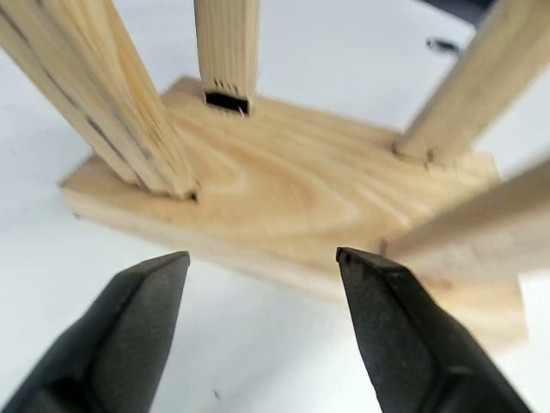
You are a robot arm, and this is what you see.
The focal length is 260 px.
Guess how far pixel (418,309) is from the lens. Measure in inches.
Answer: 2.4 in
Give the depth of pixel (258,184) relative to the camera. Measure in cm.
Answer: 15.9 cm
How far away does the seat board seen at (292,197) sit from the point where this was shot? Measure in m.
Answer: 0.155 m
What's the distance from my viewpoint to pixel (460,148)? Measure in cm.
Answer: 17.0 cm
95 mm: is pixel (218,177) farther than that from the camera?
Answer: Yes
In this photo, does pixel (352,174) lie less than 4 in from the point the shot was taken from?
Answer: No
